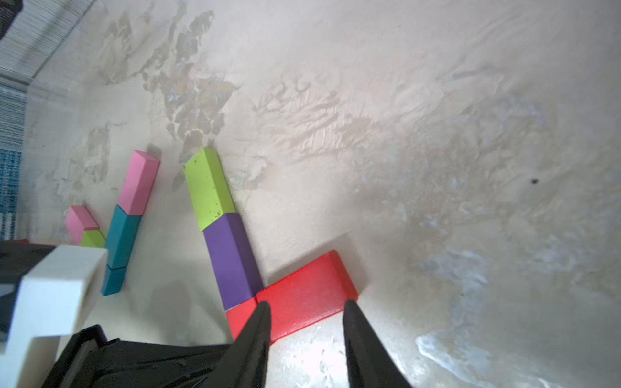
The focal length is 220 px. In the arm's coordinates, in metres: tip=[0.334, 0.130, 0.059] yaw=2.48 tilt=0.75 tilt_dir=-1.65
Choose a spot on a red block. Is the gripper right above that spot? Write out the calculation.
Red block: at (309, 295)
Where the gripper would land: (334, 296)
Error right in the picture ≈ -0.016 m
Error up in the picture ≈ -0.002 m
Picture right, in the arm's axes = (cos(yaw), sin(yaw)) = (cos(2.48), sin(2.48)) = (-0.789, 0.614)
Picture up, in the arm's axes = (-sin(yaw), cos(yaw)) = (-0.614, -0.789)
Move = error right × picture right + error up × picture up = -0.016 × (-0.789, 0.614) + (-0.002) × (-0.614, -0.789) = (0.014, -0.008) m
Goal = tip + move = (0.334, 0.130) + (0.014, -0.008) = (0.348, 0.122) m
Distance to move = √(0.014² + (-0.008)²) = 0.016 m
Lined up (within 0.02 m)? 0.016 < 0.02, so yes
